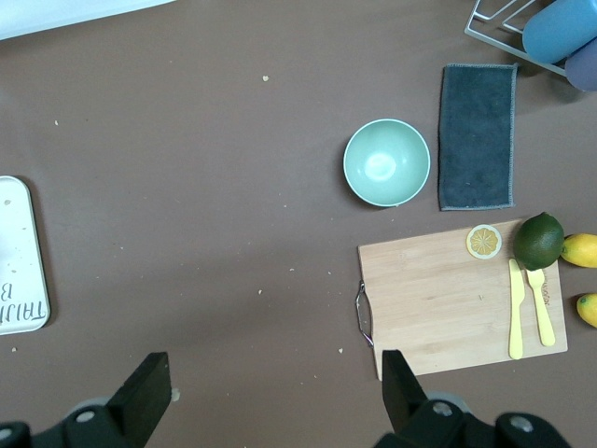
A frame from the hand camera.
Based on this photo, what's the distance between the spot at (45,397) and the spot at (112,46)?
A. 24 inches
B. 43 inches

A. 24 inches

Calculate the distance from the spot at (84,75) to the spot at (569,279).
A. 69 inches
B. 35 inches

B. 35 inches

The spot at (156,216) is how far from the spot at (561,197)?
A. 51 inches
B. 27 inches
C. 14 inches
D. 96 inches

B. 27 inches

